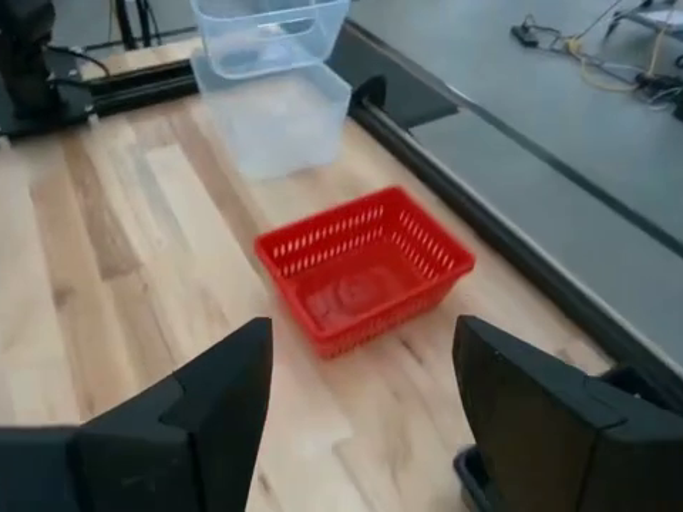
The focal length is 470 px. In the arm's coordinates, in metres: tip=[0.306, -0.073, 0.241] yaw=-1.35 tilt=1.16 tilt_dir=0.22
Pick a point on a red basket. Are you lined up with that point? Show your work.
Red basket: at (366, 263)
Where the gripper would land, going straight down: below the picture
Error right in the picture ≈ 0.030 m
Error up in the picture ≈ 0.254 m
Picture right, in the arm's axes = (cos(yaw), sin(yaw)) = (cos(-1.35), sin(-1.35)) = (0.219, -0.976)
Picture up, in the arm's axes = (-sin(yaw), cos(yaw)) = (0.976, 0.219)
Move = error right × picture right + error up × picture up = 0.030 × (0.219, -0.976) + 0.254 × (0.976, 0.219) = (0.254, 0.026) m
Goal = tip + move = (0.306, -0.073) + (0.254, 0.026) = (0.560, -0.047) m
Length of the move = √(0.254² + 0.026²) = 0.255 m
Lined up (within 0.02 m)? 0.255 ≥ 0.02, so no
